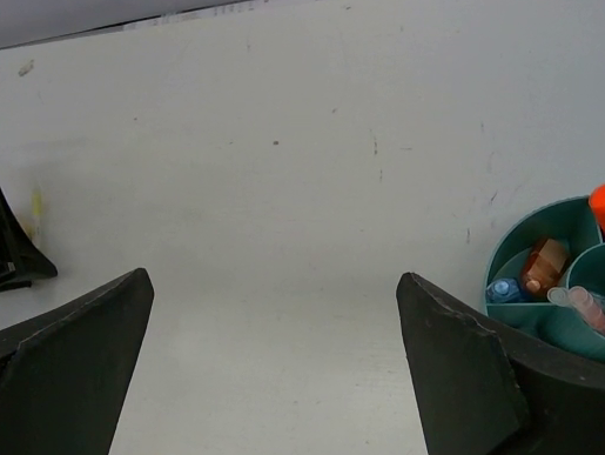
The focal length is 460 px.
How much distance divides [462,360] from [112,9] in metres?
0.768

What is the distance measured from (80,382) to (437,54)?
508mm

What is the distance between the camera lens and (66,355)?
9.3cm

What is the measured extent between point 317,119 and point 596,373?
1.533 feet

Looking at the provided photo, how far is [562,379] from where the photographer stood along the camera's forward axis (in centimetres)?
6.8

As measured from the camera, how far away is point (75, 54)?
689mm

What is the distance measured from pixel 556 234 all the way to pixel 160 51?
548mm

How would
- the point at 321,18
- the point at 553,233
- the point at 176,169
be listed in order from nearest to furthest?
the point at 553,233 < the point at 176,169 < the point at 321,18

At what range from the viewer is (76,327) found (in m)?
0.098

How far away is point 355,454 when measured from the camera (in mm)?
368

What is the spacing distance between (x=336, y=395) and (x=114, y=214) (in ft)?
1.087

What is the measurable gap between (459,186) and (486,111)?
3.54 inches

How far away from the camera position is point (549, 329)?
30.4cm

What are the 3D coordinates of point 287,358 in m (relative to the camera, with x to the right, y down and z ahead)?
(-0.014, 0.118, 0.415)

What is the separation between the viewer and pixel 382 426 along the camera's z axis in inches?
14.62

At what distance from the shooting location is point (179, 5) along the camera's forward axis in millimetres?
674

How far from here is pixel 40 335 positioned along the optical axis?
8.8 cm

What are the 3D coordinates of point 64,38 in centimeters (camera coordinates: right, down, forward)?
(-39.2, -31.0, 74.2)

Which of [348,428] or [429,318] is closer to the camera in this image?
[429,318]

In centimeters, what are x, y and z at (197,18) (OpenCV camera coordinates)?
(-14.9, -29.8, 65.1)

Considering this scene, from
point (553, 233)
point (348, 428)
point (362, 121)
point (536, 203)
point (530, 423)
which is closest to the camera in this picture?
point (530, 423)

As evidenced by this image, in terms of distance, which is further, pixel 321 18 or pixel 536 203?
pixel 321 18

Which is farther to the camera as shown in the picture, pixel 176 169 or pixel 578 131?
pixel 176 169
